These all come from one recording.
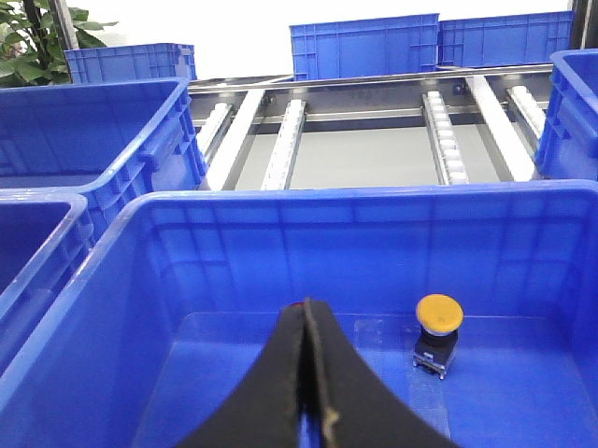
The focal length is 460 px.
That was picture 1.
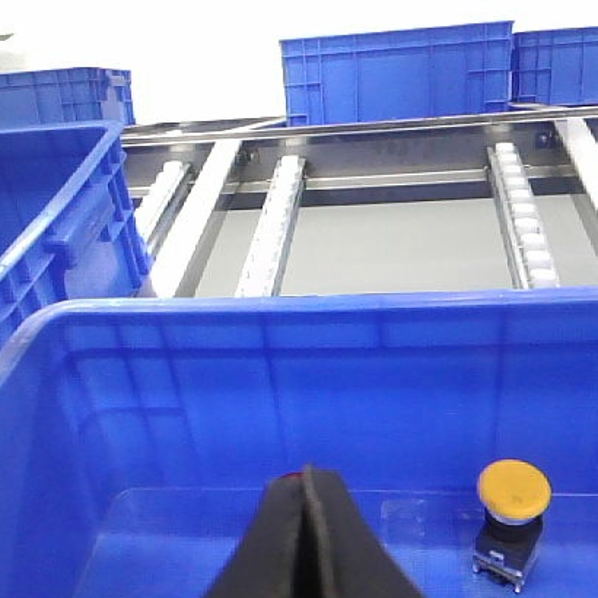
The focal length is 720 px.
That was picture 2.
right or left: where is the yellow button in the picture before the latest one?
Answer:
right
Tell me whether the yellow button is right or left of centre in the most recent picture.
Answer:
right
